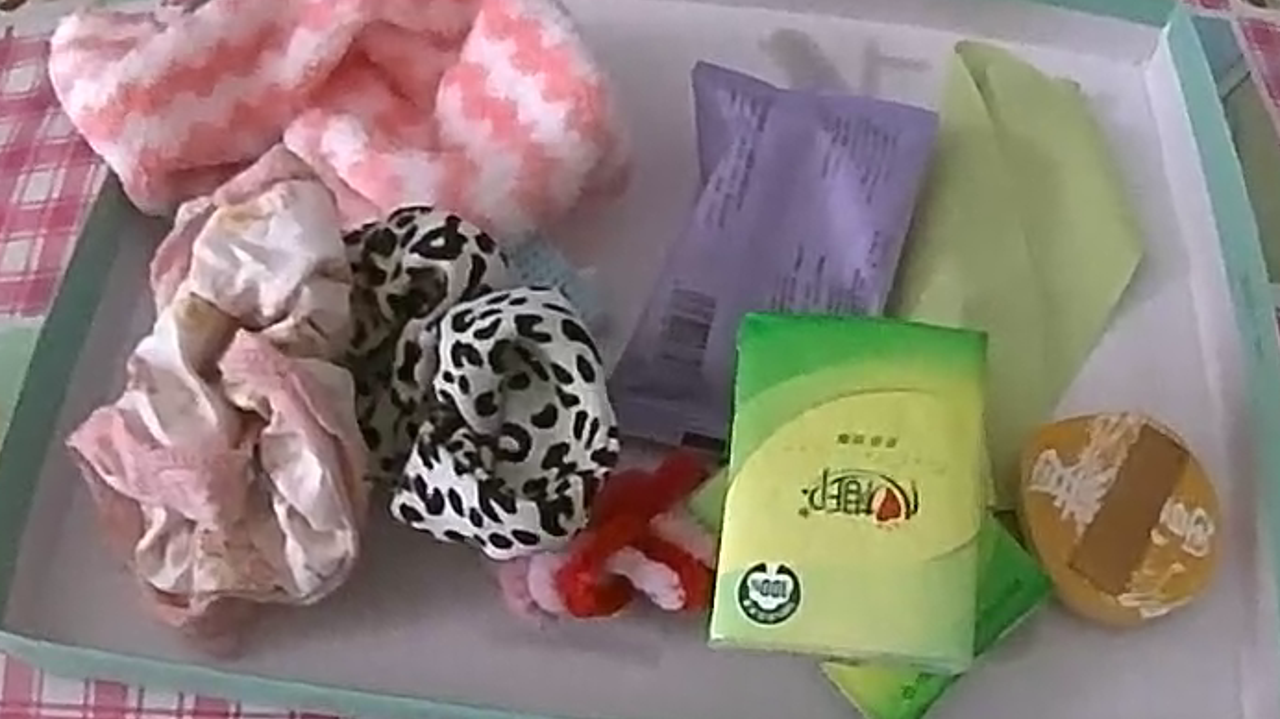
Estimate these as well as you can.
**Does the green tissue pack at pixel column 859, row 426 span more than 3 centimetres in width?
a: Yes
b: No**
a

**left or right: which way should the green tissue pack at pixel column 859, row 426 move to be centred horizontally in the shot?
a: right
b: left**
b

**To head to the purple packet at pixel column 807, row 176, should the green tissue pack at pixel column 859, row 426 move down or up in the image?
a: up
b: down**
a

